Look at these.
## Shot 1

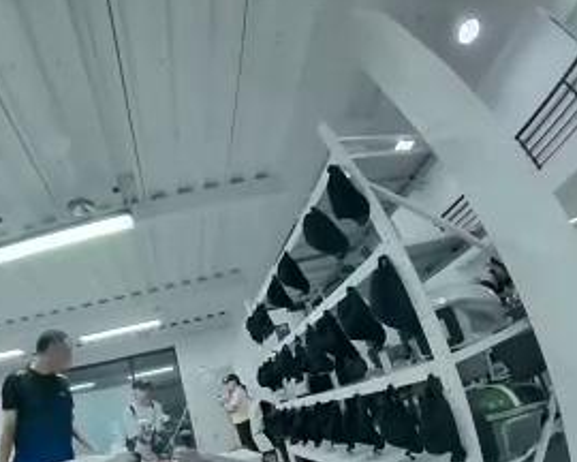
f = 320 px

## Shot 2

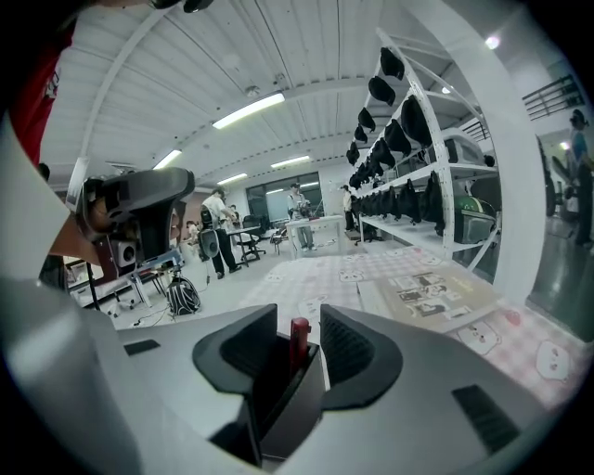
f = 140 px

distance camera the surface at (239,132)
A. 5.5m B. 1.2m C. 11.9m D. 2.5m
D. 2.5m

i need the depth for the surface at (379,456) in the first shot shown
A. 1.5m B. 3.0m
A. 1.5m

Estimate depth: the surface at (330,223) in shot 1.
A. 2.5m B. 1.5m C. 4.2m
B. 1.5m

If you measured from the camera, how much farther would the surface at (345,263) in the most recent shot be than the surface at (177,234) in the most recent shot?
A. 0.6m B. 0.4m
B. 0.4m

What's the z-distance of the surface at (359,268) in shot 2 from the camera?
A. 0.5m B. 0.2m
A. 0.5m

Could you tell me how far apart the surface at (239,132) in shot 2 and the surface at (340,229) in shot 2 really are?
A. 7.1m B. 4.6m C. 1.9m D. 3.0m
D. 3.0m

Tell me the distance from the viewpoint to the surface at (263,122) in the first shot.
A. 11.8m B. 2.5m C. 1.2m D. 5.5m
B. 2.5m

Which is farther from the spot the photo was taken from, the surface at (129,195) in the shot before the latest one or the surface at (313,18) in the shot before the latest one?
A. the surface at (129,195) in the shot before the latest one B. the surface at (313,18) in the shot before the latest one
A. the surface at (129,195) in the shot before the latest one

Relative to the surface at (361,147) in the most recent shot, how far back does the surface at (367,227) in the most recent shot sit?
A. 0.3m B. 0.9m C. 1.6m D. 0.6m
B. 0.9m

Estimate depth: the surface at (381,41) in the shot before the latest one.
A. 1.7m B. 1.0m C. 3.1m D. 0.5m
A. 1.7m

